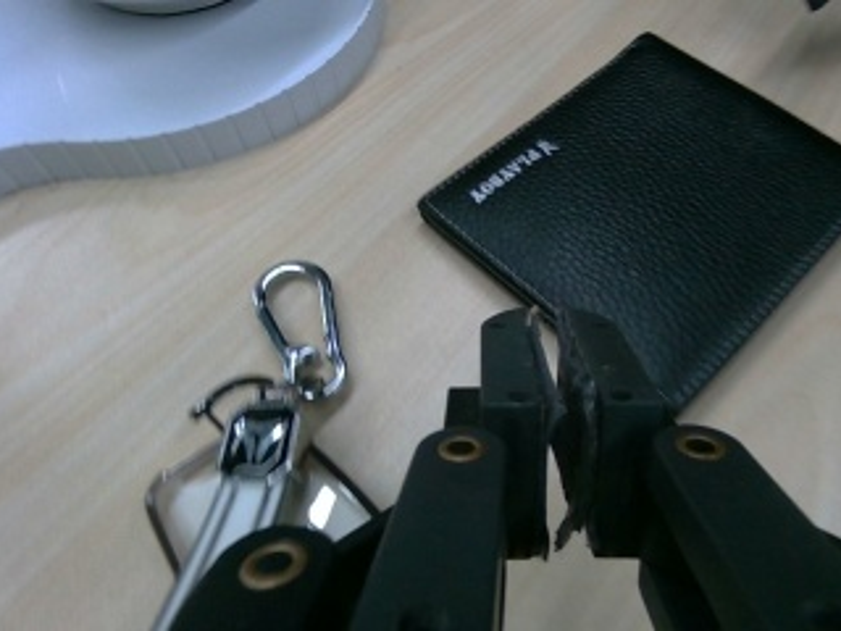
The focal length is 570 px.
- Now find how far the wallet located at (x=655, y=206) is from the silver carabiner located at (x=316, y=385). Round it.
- 4in.
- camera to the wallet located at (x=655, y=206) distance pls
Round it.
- 7in.
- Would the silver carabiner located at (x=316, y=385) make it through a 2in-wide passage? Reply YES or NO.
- YES.
